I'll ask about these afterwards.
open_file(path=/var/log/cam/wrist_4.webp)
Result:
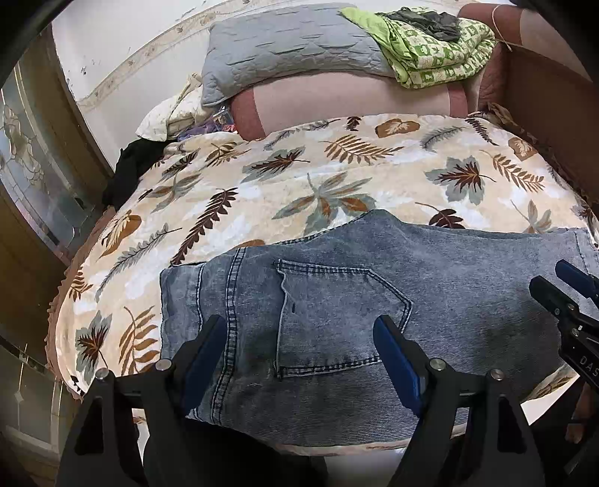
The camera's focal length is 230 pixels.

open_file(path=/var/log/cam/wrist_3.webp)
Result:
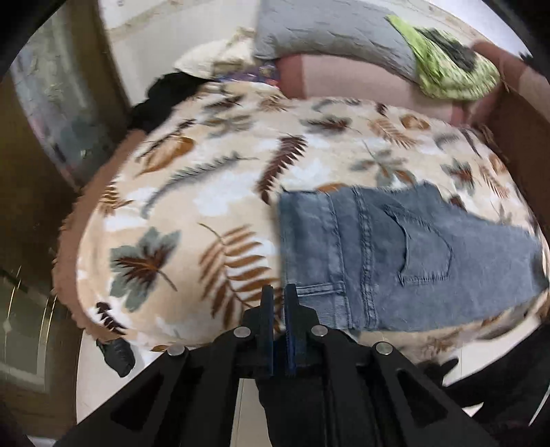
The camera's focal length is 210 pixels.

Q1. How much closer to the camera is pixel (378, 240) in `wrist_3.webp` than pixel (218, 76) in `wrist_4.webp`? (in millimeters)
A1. 270 mm.

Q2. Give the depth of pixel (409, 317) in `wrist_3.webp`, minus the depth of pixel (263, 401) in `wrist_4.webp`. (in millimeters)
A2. 47 mm.

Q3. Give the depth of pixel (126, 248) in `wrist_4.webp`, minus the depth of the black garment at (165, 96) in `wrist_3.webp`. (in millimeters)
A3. -148 mm.

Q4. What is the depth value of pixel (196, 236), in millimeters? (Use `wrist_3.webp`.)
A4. 297 mm.

